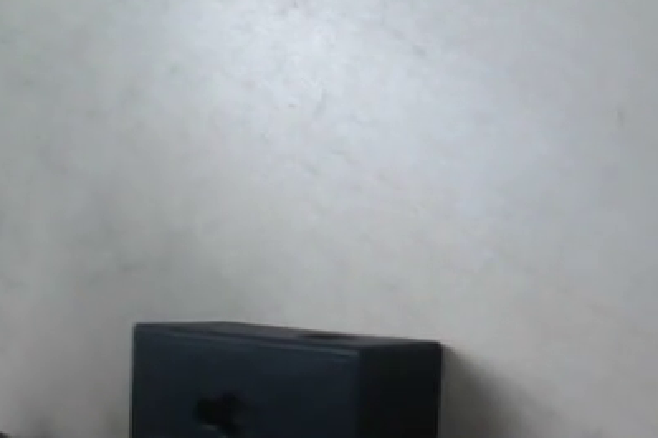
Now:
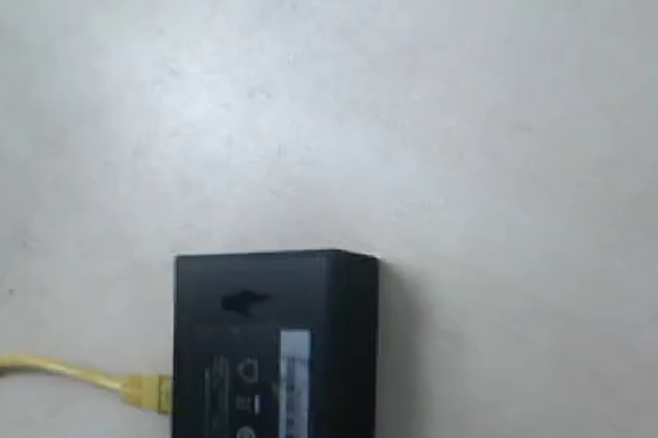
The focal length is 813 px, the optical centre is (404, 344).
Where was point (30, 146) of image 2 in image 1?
[3, 84]
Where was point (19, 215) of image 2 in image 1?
out of view
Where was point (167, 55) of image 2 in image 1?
out of view
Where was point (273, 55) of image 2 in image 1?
out of view
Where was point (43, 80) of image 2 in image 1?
out of view
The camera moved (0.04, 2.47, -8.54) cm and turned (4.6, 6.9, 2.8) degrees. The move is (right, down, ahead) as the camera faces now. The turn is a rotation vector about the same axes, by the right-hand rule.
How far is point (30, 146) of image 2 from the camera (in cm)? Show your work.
Match in image 1: (3, 84)
Lens distortion: small
With the camera's turn undone = (3, 84) rotated by (-4.6, -6.9, -2.8) degrees = (-128, 162)
Disparity in x = -128 - 30 = -158 px
Pixels from centre = -128 - 404 = -532 px
Depth = (focal length * move right - pixels from centre * move ahead) / disparity = (813 * 0.04 - (-532) * (-8.54)) / (-158) = (32.52 - 4543.28) / (-158) = -4510.76 / (-158) = 28.5 cm
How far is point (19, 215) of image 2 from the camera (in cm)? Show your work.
Match in image 1: out of view, so can't triangulate
Estimated depth: about 28.8 cm
